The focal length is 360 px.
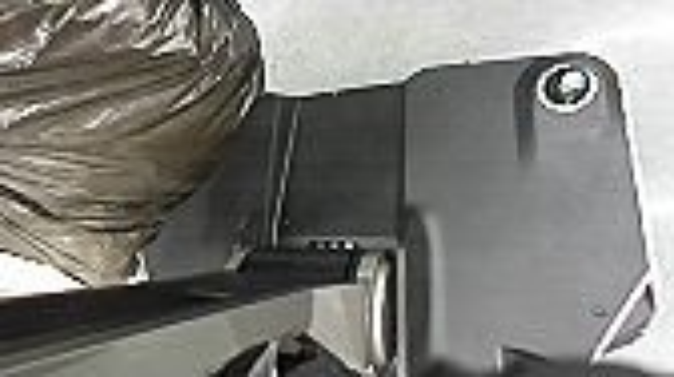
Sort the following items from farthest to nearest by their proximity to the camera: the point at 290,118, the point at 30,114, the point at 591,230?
the point at 290,118 > the point at 591,230 > the point at 30,114

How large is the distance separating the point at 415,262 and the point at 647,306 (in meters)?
0.21

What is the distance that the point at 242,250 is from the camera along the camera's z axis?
0.41m

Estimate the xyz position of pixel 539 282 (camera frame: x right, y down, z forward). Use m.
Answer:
(0.203, 0.095, 0.362)

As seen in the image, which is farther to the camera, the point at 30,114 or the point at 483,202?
the point at 483,202

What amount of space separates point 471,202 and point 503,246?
0.183ft

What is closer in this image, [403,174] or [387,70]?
[403,174]

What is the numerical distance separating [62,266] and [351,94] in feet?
1.34

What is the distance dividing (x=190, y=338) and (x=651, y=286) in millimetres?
395

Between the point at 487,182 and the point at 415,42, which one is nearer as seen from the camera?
the point at 487,182

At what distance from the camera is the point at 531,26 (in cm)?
66.0

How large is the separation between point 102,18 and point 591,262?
465 millimetres

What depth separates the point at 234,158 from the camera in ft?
1.79

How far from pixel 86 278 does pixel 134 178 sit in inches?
6.12

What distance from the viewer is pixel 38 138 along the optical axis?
0.27 metres

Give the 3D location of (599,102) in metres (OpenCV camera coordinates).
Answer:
(0.267, -0.087, 0.367)

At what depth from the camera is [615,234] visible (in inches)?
13.59

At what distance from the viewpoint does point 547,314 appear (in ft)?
1.16

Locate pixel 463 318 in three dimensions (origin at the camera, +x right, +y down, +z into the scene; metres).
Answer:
(0.131, 0.134, 0.372)

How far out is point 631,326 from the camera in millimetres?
335

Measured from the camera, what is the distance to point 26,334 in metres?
0.13

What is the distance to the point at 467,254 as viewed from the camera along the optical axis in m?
0.38

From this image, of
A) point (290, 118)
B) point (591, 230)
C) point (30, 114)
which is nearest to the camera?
point (30, 114)
